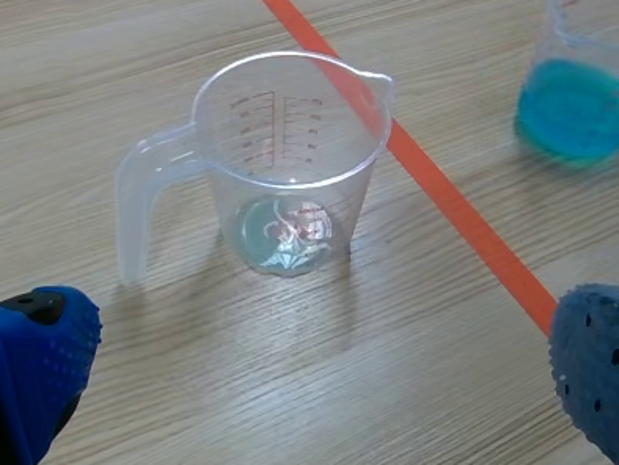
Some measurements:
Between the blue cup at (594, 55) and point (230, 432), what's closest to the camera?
point (230, 432)
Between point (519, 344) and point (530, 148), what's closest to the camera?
point (519, 344)
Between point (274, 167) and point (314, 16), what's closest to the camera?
point (274, 167)
